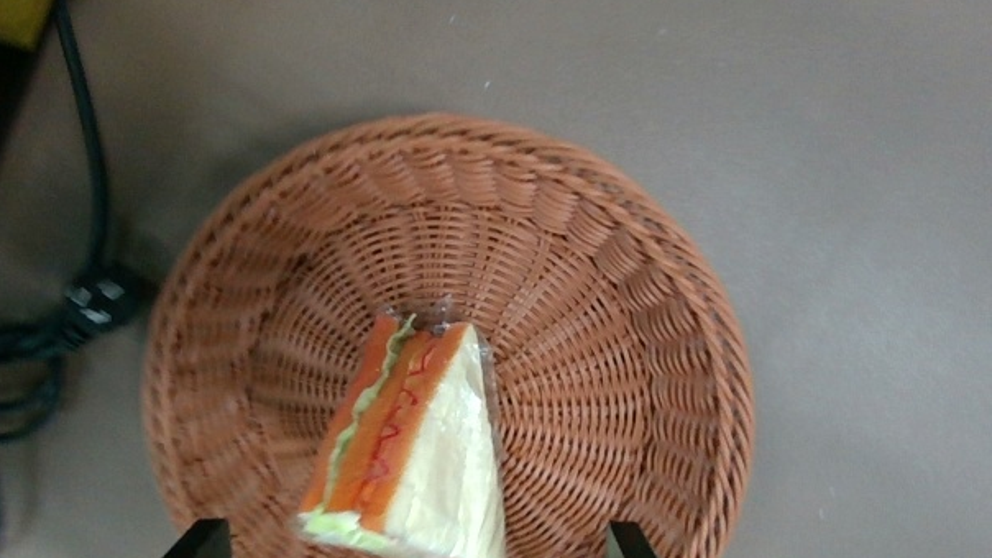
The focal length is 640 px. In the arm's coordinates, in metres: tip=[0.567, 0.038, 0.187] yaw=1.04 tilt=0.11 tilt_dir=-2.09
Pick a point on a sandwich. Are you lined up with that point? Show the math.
Sandwich: pixel (417, 458)
Where the gripper would land: (472, 394)
Offset right in the picture ≈ -0.017 m
Offset up in the picture ≈ -0.014 m
Picture right, in the arm's axes = (cos(yaw), sin(yaw)) = (cos(1.04), sin(1.04)) = (0.506, 0.862)
Picture up, in the arm's axes = (-sin(yaw), cos(yaw)) = (-0.862, 0.506)
Move = offset right × picture right + offset up × picture up = -0.017 × (0.506, 0.862) + (-0.014) × (-0.862, 0.506) = (0.003, -0.022) m
Target = tip + move = (0.567, 0.038) + (0.003, -0.022) = (0.570, 0.016) m
Length of the move = √(0.003² + (-0.022)²) = 0.022 m
Lined up (within 0.02 m)? 0.022 ≥ 0.02, so no
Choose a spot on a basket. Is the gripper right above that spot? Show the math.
Basket: pixel (631, 301)
Where the gripper would land: (472, 394)
Offset right in the picture ≈ 0.075 m
Offset up in the picture ≈ 0.037 m
Picture right, in the arm's axes = (cos(yaw), sin(yaw)) = (cos(1.04), sin(1.04)) = (0.506, 0.862)
Picture up, in the arm's axes = (-sin(yaw), cos(yaw)) = (-0.862, 0.506)
Move = offset right × picture right + offset up × picture up = 0.075 × (0.506, 0.862) + 0.037 × (-0.862, 0.506) = (0.006, 0.083) m
Target = tip + move = (0.567, 0.038) + (0.006, 0.083) = (0.573, 0.121) m
Length of the move = √(0.006² + 0.083²) = 0.083 m
Lined up (within 0.02 m)? 0.083 ≥ 0.02, so no
